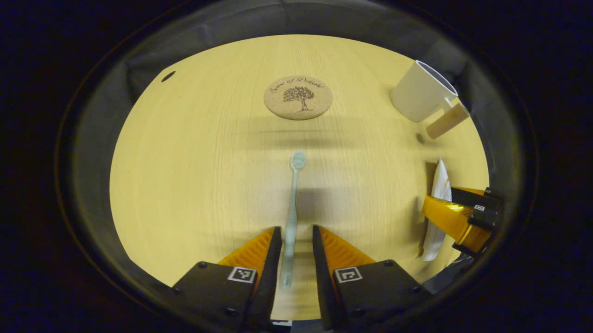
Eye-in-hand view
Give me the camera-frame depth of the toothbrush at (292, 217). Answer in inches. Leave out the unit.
6
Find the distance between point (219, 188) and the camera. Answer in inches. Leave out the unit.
6
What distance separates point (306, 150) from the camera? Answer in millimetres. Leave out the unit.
174
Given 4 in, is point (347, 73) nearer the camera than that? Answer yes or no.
no
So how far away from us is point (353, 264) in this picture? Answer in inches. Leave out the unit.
3
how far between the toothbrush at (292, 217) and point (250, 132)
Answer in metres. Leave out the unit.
0.13
